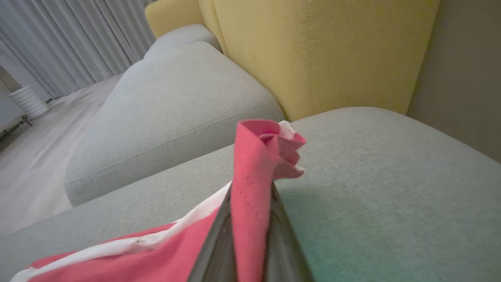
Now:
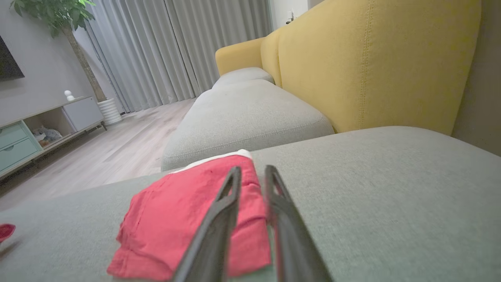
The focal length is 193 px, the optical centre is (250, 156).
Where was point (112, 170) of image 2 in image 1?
[41, 180]
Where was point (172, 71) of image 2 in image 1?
[98, 39]
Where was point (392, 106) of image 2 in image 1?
[346, 78]
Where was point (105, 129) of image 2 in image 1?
[29, 125]
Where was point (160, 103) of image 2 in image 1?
[93, 81]
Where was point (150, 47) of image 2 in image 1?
[62, 11]
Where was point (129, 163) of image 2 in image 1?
[60, 167]
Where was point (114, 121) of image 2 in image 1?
[39, 112]
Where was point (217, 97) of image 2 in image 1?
[140, 75]
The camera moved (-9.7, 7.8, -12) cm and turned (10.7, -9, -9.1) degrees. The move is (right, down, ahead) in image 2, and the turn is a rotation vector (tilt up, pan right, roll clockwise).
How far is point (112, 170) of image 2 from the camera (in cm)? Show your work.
Same point in image 1: (41, 180)
Lens distortion: too large to triangulate
Depth by eye ≈ 139.5 cm
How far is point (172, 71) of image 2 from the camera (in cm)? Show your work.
Same point in image 1: (98, 39)
Lens distortion: too large to triangulate
Depth by eye ≈ 328.3 cm
